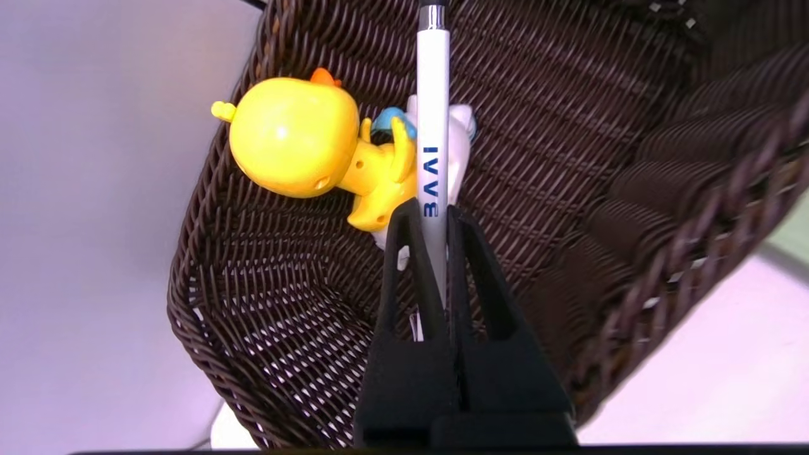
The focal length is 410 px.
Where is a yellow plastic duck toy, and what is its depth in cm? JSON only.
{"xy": [304, 150], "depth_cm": 16.7}
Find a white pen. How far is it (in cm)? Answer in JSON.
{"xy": [433, 33], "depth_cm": 11.0}
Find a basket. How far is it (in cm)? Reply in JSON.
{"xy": [636, 179], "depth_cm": 17.6}
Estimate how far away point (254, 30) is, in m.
0.184
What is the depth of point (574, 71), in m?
0.215
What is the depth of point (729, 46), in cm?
16.0
